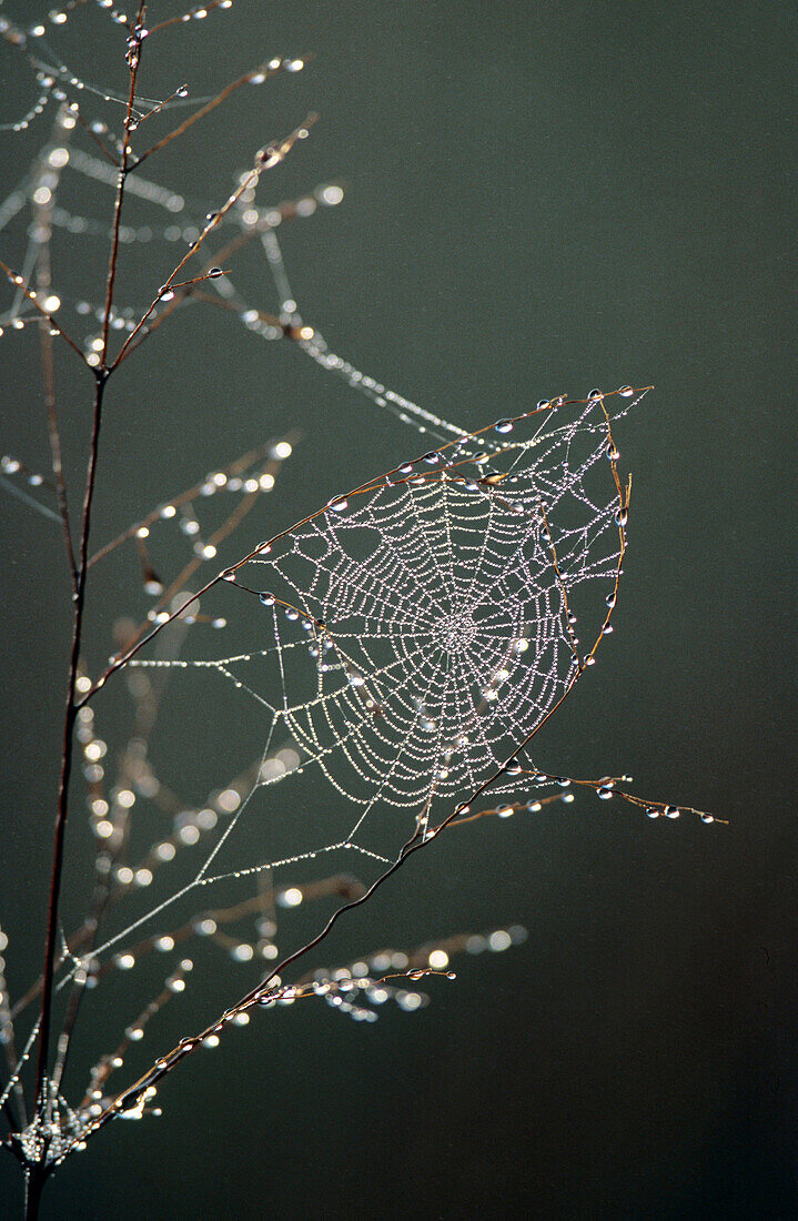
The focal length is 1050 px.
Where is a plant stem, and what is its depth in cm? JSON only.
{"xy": [66, 757], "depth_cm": 24.0}
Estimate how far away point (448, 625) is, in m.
0.353
